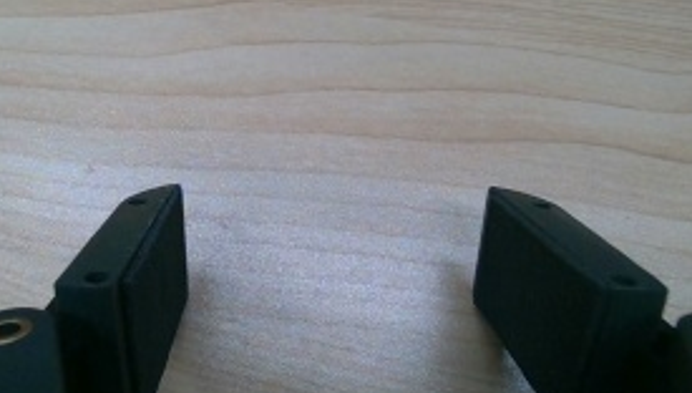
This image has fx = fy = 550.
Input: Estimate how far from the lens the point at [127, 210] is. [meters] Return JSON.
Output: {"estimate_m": 0.084}
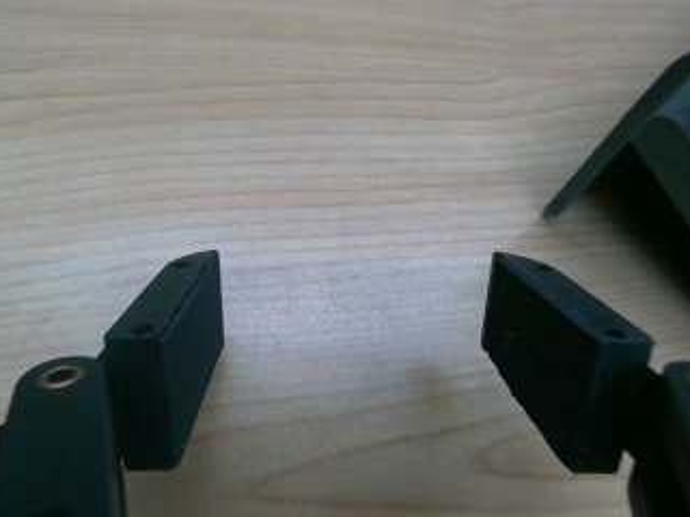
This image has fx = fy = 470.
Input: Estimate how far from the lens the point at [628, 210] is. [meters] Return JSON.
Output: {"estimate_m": 0.162}
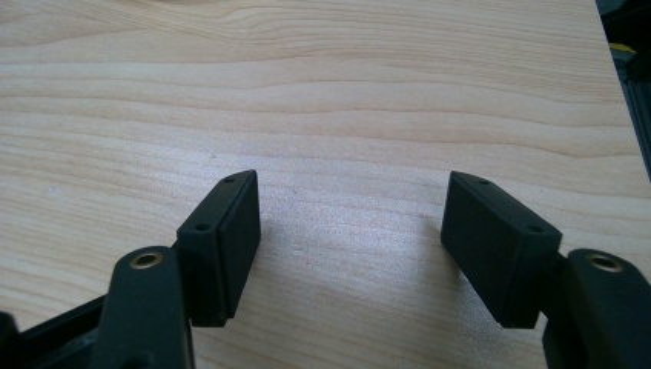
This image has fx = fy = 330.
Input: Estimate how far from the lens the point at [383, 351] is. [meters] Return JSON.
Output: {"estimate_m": 0.094}
